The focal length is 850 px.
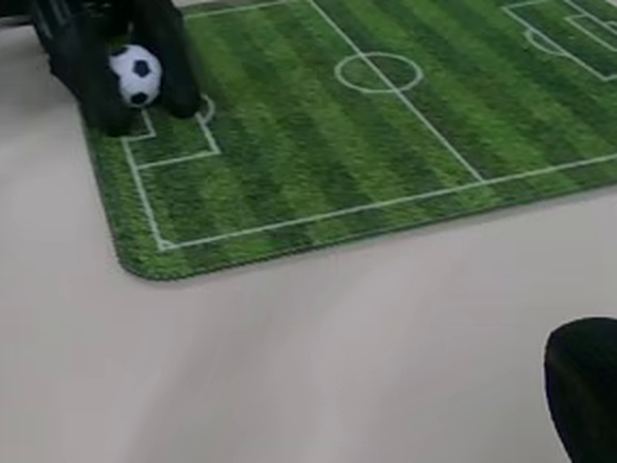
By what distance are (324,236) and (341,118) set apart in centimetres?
7.2

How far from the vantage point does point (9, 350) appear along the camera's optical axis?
215mm

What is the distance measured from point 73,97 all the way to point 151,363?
0.160 meters

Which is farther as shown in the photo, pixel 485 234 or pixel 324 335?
pixel 485 234

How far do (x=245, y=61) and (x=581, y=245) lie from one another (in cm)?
16.3

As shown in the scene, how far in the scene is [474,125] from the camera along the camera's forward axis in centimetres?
30.2

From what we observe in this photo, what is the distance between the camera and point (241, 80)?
0.335 m

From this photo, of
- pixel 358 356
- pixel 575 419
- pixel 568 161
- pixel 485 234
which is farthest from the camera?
pixel 568 161

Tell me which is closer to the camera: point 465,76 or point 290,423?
point 290,423

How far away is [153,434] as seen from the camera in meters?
0.191

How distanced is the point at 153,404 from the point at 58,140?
5.55 inches

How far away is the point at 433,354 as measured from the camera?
0.211 m

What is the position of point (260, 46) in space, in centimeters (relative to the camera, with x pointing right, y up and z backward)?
(-2.1, 7.7, -36.2)

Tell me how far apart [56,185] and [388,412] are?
0.481 feet

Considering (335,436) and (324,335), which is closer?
(335,436)

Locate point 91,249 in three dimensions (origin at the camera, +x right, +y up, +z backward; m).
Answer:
(-0.066, -0.005, -0.251)

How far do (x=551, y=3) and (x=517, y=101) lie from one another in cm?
9.6

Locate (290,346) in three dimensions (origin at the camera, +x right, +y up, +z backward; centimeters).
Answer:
(-0.5, -2.9, -21.5)

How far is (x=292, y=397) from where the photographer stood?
20.0 cm

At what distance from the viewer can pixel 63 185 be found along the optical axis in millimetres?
281

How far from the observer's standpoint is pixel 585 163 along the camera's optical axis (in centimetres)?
27.9

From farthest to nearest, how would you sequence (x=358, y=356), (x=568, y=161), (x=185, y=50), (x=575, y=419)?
(x=185, y=50)
(x=568, y=161)
(x=358, y=356)
(x=575, y=419)

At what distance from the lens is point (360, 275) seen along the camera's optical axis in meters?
0.238
